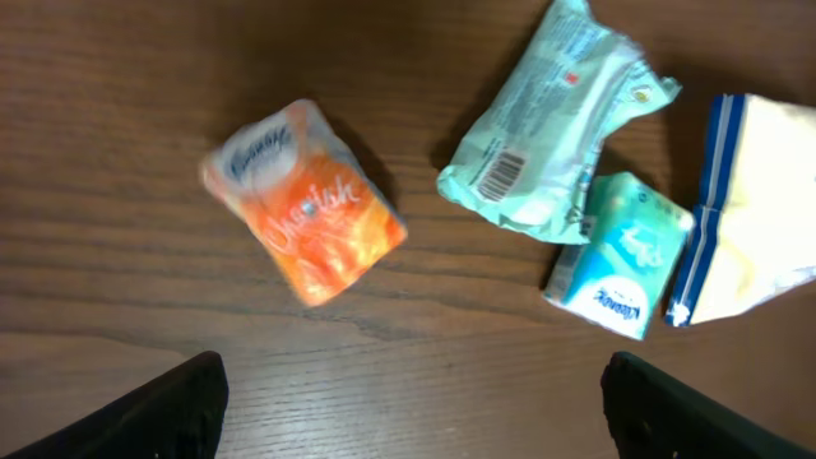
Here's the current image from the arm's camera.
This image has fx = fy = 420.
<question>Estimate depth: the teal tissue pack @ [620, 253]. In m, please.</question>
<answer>Around 0.202m.</answer>
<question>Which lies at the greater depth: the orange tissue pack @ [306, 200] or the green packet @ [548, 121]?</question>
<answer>The green packet, by depth.</answer>
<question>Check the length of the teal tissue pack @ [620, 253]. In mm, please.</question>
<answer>Roughly 72mm.</answer>
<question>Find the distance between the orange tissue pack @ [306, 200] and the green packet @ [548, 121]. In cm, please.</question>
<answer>11.0cm</answer>
